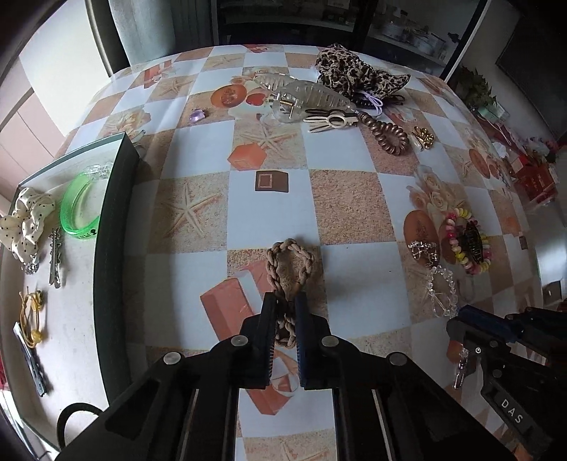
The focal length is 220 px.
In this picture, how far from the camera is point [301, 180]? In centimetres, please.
16.7 centimetres
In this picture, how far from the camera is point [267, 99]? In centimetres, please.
20.1 centimetres
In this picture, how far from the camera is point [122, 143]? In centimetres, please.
13.0 centimetres
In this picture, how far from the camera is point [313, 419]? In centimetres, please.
11.0 centimetres
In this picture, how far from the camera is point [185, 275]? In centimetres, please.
13.5 centimetres
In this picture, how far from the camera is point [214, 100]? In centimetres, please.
19.6 centimetres
